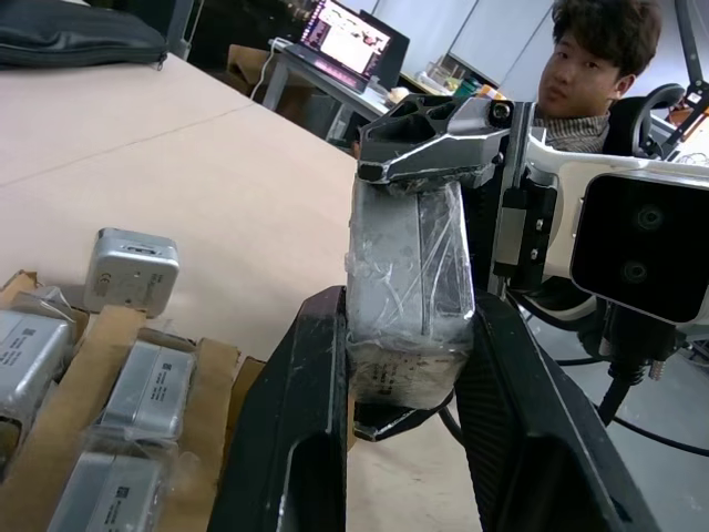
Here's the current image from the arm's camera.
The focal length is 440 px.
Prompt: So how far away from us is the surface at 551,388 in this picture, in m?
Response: 0.063 m

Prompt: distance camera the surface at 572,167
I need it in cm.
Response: 14.0 cm

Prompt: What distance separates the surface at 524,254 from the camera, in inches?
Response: 5.4 in

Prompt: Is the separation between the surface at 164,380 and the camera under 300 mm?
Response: Yes

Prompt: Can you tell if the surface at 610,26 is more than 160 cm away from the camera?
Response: No

